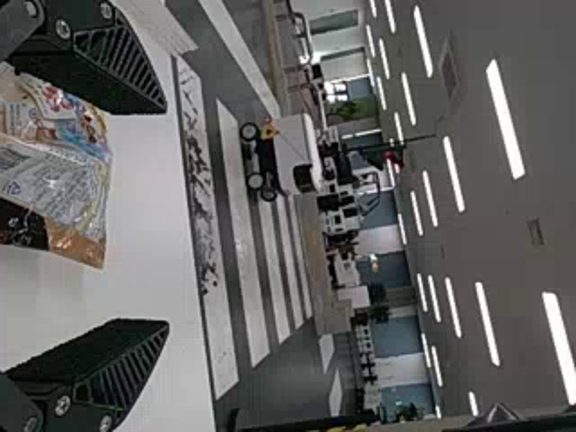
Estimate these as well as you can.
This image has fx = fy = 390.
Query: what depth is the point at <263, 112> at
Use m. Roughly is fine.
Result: 5.33m
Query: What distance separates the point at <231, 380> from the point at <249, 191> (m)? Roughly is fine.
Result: 1.86m
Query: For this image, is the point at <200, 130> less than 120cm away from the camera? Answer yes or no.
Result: no
